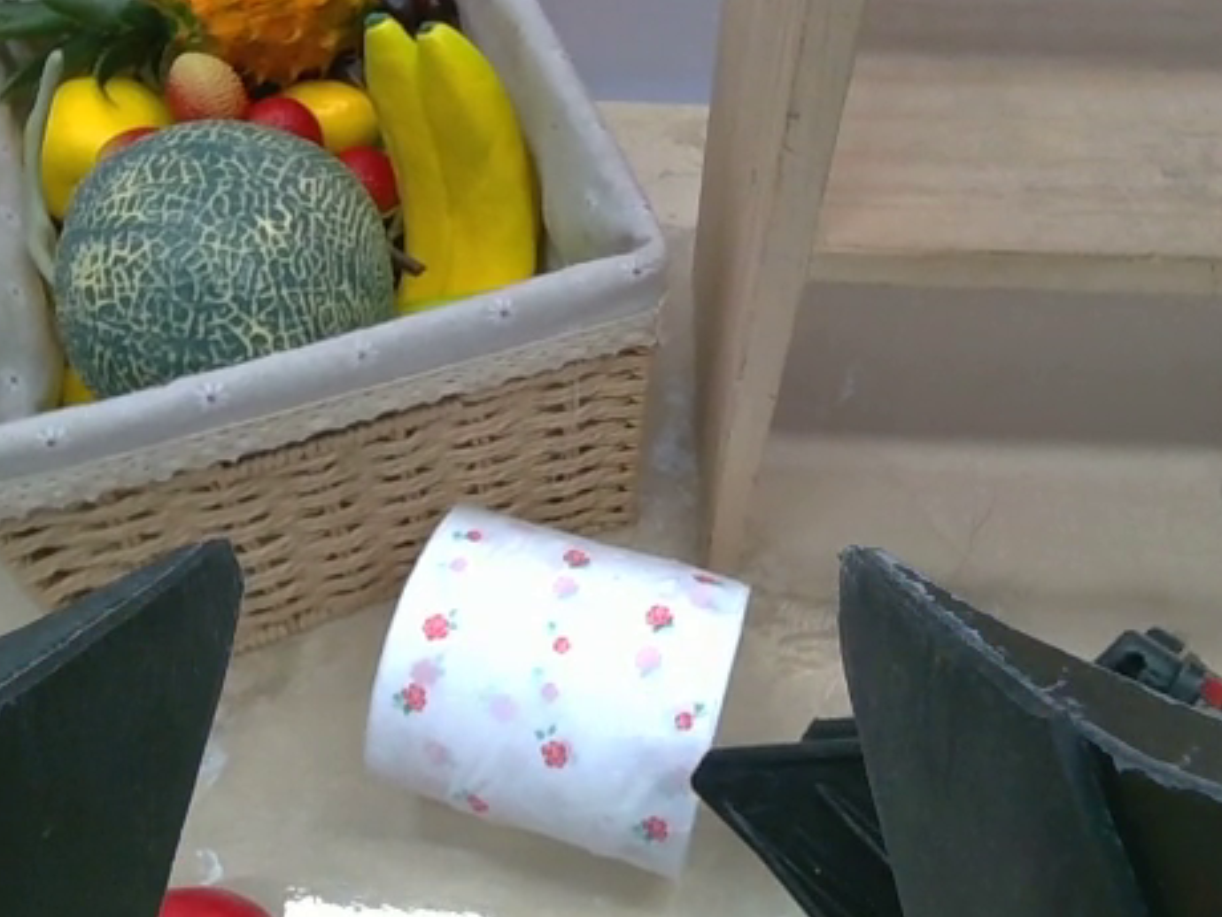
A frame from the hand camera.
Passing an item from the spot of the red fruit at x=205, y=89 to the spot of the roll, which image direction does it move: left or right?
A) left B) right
B

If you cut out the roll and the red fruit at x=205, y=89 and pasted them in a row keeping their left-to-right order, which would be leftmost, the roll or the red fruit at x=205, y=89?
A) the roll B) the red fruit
B

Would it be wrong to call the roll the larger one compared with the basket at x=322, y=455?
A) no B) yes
B

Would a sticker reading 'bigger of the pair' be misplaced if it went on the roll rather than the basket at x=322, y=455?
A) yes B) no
A

